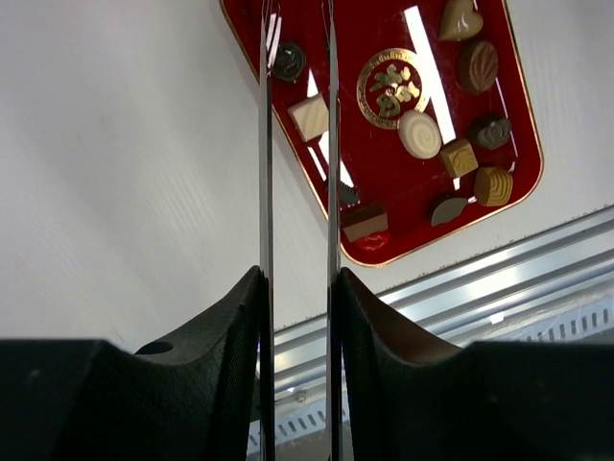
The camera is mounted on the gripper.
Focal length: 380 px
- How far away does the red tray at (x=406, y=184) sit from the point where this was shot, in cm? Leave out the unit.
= 30.0
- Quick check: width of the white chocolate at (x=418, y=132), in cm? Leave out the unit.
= 2.6
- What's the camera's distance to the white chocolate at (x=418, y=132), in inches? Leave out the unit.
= 10.7
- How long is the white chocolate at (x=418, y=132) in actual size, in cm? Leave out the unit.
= 3.8
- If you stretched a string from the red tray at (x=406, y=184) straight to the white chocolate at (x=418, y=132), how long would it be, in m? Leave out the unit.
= 0.044
